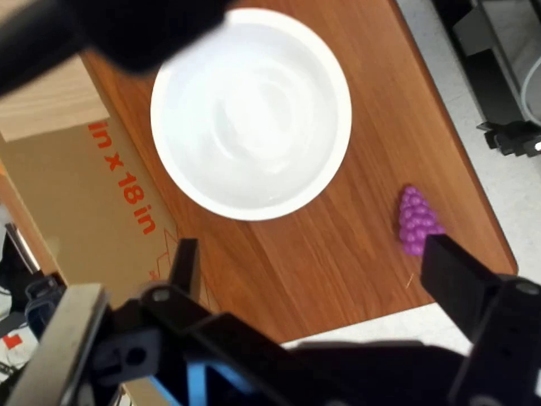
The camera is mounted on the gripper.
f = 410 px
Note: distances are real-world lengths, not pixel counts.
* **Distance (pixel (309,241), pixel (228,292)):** 138 mm
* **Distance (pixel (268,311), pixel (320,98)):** 284 mm
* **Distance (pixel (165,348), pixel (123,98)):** 489 mm
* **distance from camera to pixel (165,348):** 112 mm
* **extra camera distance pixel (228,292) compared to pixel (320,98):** 123 mm
